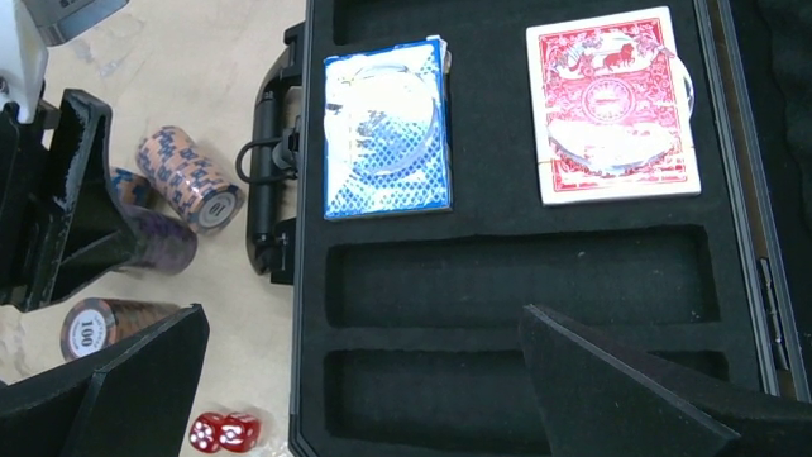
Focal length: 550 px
For the next grasp on the red card deck seen at <609, 76>, shift left or shift right?

Right.

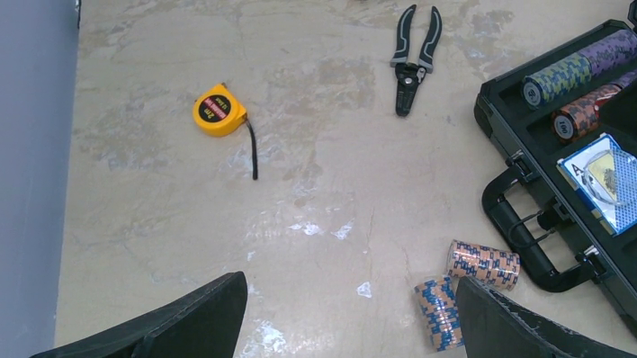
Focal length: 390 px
For the next grasp on the tape measure seen at <220, 114>, shift left or shift right?

Left.

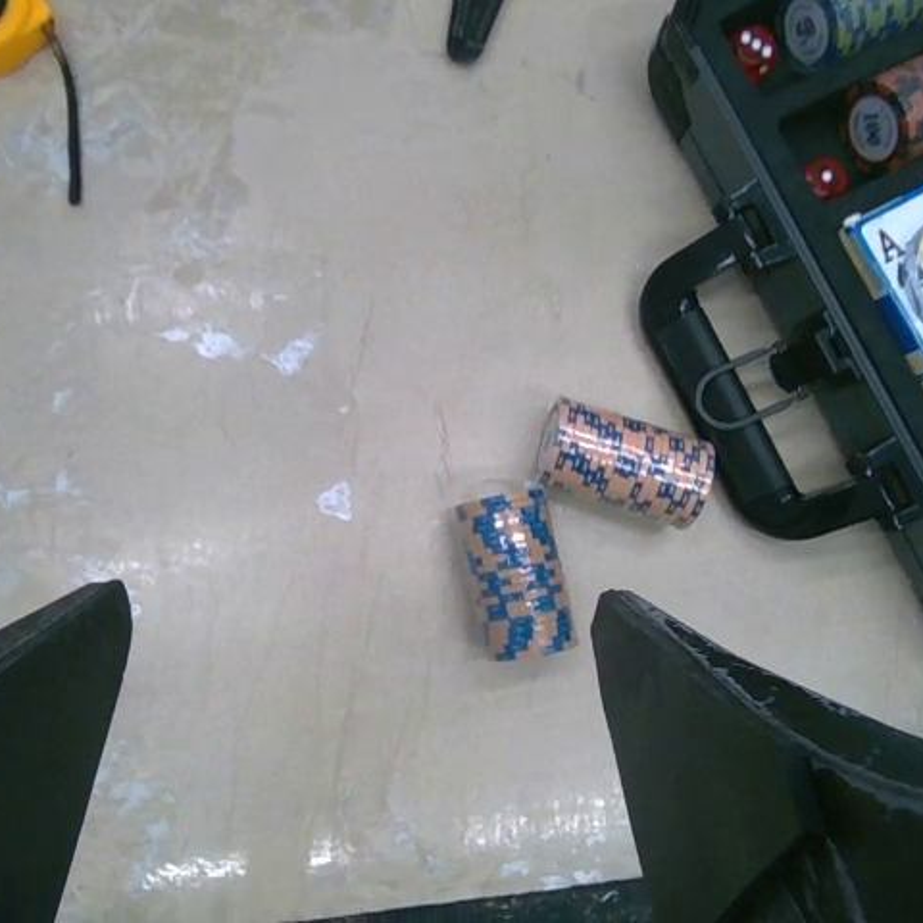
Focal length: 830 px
For the next grasp on the red die seen at <754, 39>, shift left or shift right?

Right.

